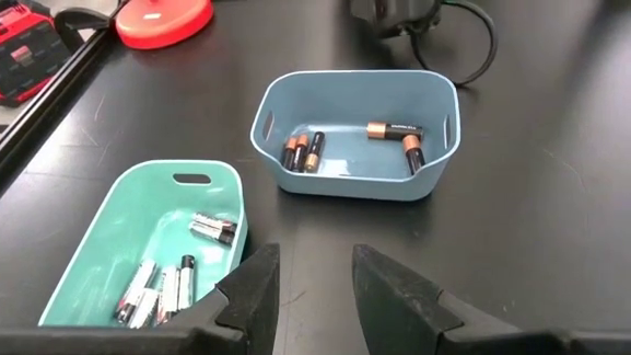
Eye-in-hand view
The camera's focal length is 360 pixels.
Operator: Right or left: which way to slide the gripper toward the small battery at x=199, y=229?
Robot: left
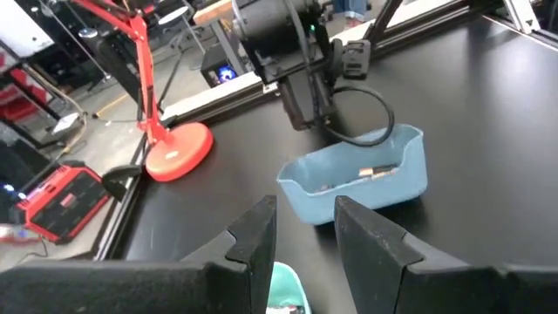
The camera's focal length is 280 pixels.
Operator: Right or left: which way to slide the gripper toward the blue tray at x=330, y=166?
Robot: right
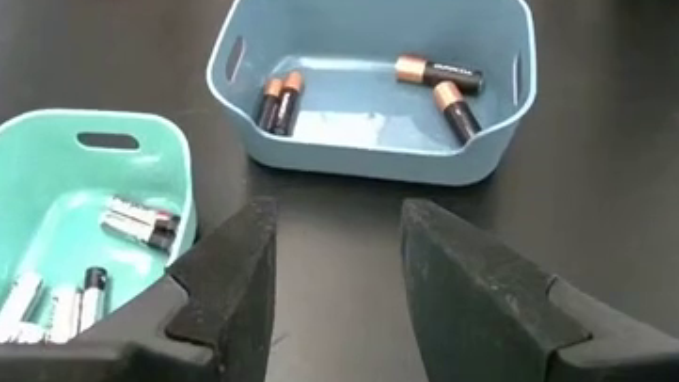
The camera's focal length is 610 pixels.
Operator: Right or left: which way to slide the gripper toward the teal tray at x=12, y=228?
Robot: left
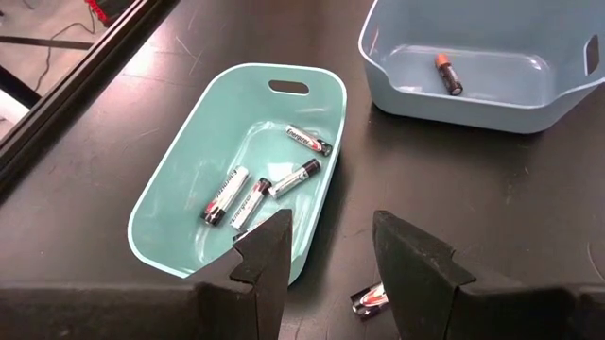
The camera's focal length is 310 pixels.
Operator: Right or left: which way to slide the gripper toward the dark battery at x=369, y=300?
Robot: right
